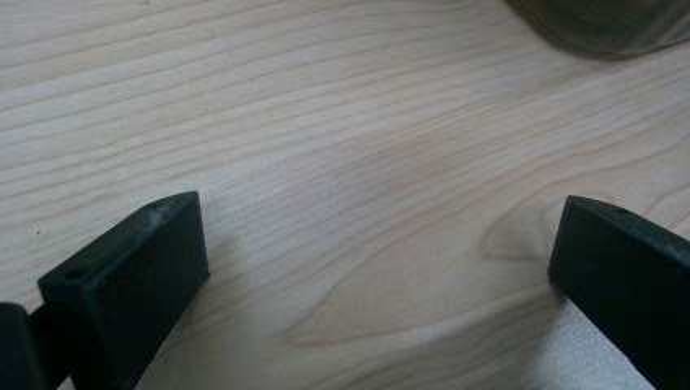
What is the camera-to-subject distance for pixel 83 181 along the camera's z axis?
105 millimetres

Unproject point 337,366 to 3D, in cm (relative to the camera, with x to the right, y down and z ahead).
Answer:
(-0.1, 4.2, 8.5)

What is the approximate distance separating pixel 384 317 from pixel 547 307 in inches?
1.68

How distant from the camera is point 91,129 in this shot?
0.370 feet

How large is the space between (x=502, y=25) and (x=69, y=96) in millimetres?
158

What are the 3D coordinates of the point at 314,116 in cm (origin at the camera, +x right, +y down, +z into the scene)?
(-0.9, -2.6, 11.5)

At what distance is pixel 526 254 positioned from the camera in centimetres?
9.7

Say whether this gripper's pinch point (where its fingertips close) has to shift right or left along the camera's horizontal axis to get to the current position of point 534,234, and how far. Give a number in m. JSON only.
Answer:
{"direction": "right", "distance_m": 0.043}

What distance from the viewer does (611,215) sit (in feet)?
0.232

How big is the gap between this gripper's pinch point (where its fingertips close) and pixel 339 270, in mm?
26

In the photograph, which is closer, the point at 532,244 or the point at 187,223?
the point at 187,223

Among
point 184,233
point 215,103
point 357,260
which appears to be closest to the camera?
point 184,233

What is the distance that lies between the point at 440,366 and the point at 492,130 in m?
0.073

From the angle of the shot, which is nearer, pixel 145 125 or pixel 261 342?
pixel 261 342

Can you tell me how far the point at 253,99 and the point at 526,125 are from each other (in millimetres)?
91

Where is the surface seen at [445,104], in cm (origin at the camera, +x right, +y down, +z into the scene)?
(3.4, -3.0, 11.8)

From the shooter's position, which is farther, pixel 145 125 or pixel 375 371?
pixel 145 125

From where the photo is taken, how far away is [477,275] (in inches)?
3.71

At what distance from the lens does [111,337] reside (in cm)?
5.6

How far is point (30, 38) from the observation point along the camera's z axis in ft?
0.423

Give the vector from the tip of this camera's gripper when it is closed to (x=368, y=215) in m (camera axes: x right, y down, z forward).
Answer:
(-0.003, -0.001, -0.011)

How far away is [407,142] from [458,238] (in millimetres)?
34

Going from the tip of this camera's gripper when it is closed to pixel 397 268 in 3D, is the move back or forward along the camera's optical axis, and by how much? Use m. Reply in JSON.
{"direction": "back", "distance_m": 0.018}

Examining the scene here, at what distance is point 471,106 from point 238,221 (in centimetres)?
8.4

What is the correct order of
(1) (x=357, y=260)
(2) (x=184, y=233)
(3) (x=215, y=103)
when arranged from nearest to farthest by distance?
(2) (x=184, y=233), (1) (x=357, y=260), (3) (x=215, y=103)

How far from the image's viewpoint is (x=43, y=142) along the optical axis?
0.110 metres

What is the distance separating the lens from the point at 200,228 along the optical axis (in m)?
0.082
